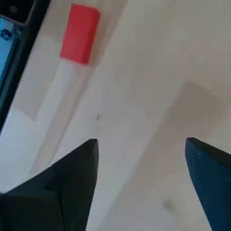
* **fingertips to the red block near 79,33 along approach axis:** 15.9 cm
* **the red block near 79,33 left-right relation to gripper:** left
